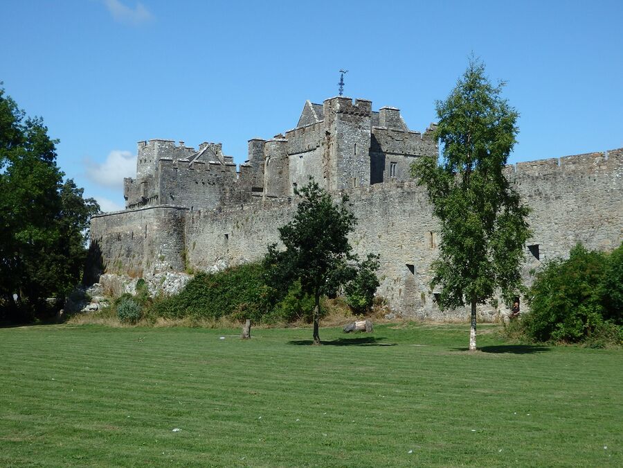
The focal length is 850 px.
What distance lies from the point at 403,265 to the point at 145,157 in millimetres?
25555

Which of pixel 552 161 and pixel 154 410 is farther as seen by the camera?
pixel 552 161

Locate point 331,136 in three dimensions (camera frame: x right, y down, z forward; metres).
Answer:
(1.11, -5.30, 46.19)

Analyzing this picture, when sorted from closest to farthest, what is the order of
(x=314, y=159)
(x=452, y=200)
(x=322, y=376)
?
1. (x=322, y=376)
2. (x=452, y=200)
3. (x=314, y=159)

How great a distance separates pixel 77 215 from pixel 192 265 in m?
24.3

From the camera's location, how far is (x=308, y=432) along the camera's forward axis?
36.5 feet

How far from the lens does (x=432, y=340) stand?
28.2 meters

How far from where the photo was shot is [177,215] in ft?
162

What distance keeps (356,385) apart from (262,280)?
23218 millimetres

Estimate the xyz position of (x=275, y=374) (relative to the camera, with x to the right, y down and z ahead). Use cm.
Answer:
(-75, 290, 1761)

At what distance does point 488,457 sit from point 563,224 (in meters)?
19.9

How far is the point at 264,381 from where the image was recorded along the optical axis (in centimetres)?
1620

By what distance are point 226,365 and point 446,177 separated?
9.01m

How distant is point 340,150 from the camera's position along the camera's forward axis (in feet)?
150

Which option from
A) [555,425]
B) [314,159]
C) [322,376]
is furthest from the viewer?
[314,159]

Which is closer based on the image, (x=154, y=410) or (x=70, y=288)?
(x=154, y=410)

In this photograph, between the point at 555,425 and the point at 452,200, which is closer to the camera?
the point at 555,425

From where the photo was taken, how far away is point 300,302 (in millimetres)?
36344

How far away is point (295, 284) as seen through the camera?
96.1ft

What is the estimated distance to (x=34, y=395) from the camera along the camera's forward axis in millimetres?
13898

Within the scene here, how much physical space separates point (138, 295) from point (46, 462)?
3697 cm

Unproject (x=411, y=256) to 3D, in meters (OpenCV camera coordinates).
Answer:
(4.14, 0.92, 35.22)

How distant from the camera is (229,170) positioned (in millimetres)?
52281
